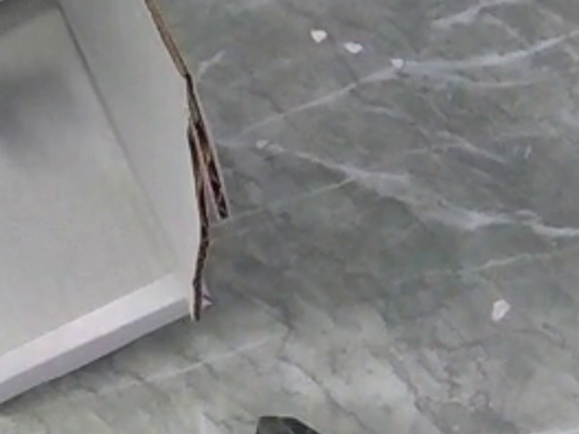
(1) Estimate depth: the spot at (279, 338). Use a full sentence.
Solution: The camera depth at the spot at (279, 338) is 0.269 meters.
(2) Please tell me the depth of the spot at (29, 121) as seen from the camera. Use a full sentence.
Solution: In this image, the depth of the spot at (29, 121) is roughly 0.295 meters.
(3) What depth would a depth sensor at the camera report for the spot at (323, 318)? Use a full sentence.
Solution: The distance between the camera and the spot at (323, 318) comes out to 0.269 meters.
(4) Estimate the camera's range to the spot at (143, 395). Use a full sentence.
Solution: From the look of it, the spot at (143, 395) is 0.269 meters from the camera.
